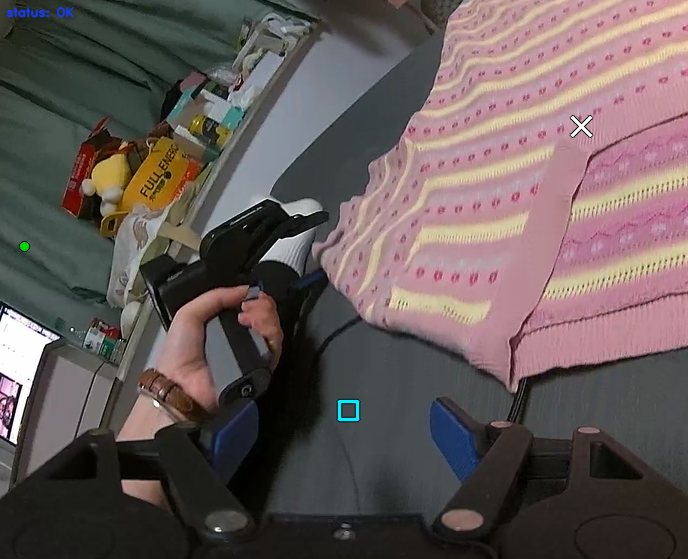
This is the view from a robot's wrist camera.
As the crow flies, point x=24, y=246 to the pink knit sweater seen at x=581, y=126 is 1.477 m.
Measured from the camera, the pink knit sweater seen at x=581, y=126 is 0.195 m away.
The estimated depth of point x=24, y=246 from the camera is 1.035 m.
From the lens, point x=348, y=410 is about 0.285 m away.
